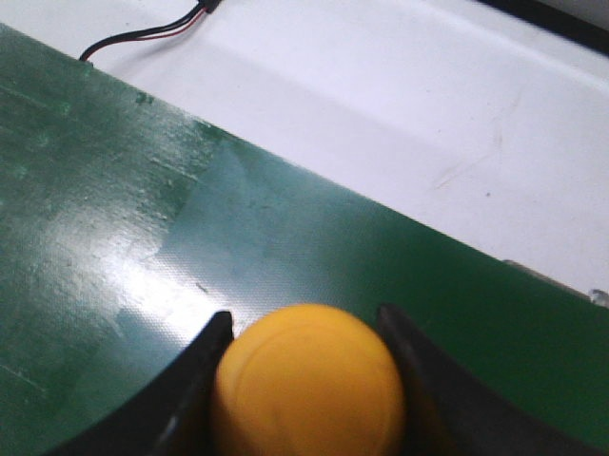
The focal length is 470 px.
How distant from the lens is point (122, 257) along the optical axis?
170 mm

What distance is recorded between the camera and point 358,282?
17.0 cm

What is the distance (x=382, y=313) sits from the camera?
109 millimetres

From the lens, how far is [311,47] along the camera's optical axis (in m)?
0.283

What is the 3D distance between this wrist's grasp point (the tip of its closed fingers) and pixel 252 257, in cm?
6.1

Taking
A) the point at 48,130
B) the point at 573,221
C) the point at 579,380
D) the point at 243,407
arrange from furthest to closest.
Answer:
1. the point at 573,221
2. the point at 48,130
3. the point at 579,380
4. the point at 243,407

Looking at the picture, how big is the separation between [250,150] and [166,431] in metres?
0.129

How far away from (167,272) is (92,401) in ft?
0.157

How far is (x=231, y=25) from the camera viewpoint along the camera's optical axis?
0.937 feet

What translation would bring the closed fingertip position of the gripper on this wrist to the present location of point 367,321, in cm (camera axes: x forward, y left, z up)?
(5.0, -2.0, -0.5)

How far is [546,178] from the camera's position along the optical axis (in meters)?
0.263

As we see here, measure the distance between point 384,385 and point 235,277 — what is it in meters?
0.092

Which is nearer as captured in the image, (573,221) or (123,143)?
(123,143)

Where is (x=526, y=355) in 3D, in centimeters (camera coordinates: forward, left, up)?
(16.4, -7.8, -4.8)

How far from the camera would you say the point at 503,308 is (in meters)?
0.168

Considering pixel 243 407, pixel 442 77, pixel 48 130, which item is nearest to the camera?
pixel 243 407

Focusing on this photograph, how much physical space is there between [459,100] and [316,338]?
22.8cm

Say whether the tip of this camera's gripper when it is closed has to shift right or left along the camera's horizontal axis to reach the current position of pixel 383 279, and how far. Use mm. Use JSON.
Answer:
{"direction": "right", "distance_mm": 27}

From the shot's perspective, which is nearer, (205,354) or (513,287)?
(205,354)

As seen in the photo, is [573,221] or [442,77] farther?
[442,77]

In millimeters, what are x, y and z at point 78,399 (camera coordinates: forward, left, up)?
(156, 74, -60)

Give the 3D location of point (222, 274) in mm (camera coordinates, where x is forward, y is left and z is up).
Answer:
(169, 29, -21)

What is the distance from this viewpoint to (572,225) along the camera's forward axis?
0.256m

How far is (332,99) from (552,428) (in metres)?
0.231

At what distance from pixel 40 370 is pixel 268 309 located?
0.078 metres

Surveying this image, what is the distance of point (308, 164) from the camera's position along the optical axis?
261 millimetres

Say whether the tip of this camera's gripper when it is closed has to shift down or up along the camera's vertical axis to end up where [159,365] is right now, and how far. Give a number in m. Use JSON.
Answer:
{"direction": "down", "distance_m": 0.018}
